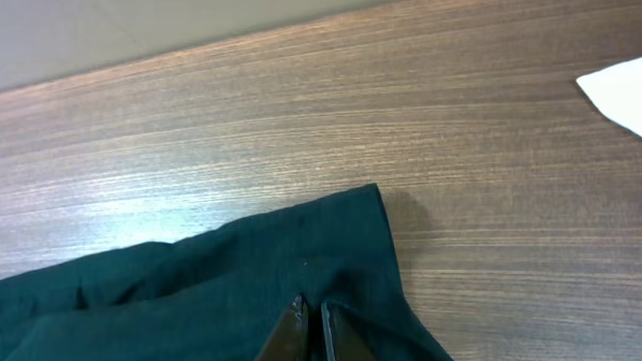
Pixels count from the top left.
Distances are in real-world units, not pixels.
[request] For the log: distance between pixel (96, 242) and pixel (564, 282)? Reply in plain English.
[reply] It comes to 14.6 in.
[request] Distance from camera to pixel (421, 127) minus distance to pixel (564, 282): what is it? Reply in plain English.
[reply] It's 2.3 in farther away.
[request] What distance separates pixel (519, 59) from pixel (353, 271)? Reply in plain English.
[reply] About 8.1 in.
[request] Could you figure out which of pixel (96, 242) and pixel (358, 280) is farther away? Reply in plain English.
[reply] I'd go with pixel (96, 242).
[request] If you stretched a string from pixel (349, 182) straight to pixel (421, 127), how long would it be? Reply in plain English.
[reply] Around 2.8 in, point to point.
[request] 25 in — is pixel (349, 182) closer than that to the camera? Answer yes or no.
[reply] Yes
